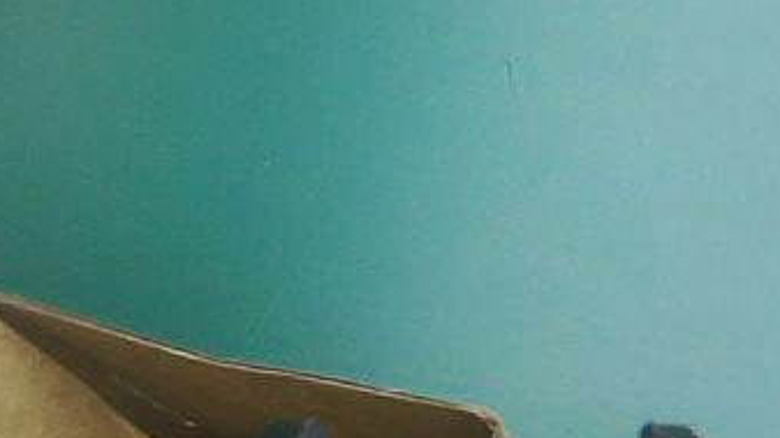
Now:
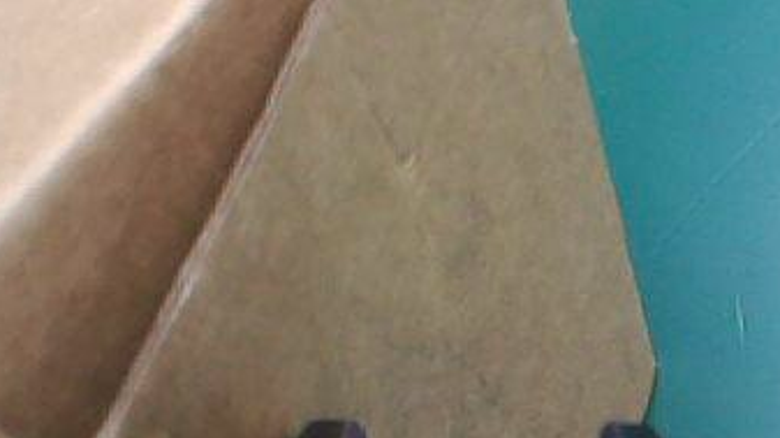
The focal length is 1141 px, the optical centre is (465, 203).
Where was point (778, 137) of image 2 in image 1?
[293, 309]
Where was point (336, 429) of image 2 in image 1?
on the gripper
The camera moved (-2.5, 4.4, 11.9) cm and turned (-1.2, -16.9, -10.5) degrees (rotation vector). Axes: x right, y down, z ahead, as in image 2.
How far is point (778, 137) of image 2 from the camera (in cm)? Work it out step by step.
Match in image 1: (293, 309)
Lens distortion: small
With the camera's turn undone = (293, 309) rotated by (1.2, 16.9, 10.5) degrees = (616, 283)
Shift in x = 616 − 778 = -162 px
Pixels from centre = 616 − 465 = 151 px
Depth = (focal length × move right − pixels from centre × move ahead) ÷ shift = (1141 × (-2.5) − 151 × 11.9) ÷ (-162) = (-2852.5 − 1796.9) ÷ (-162) = -4649.4 ÷ (-162) = 28.7 cm
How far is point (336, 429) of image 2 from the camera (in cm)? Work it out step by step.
Match in image 1: it moves with the camera, so can't triangulate
Estimated depth ≈ 11.5 cm
